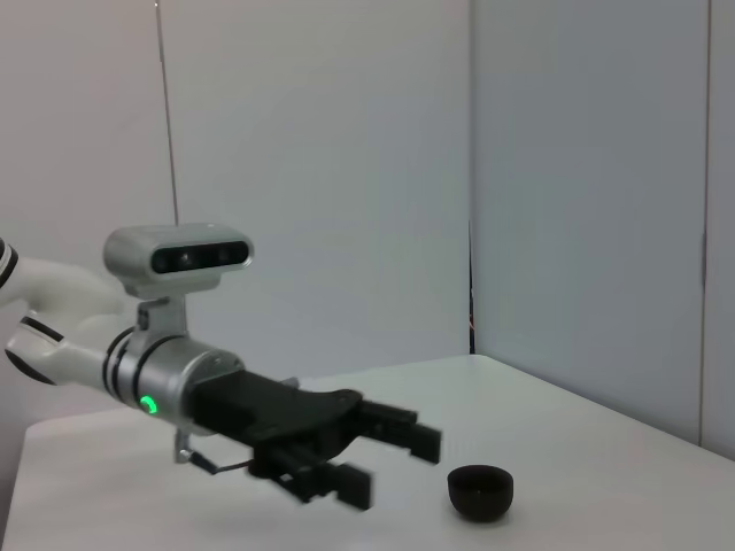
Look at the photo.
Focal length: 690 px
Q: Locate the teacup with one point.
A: <481, 493>
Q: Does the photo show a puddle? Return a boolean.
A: False
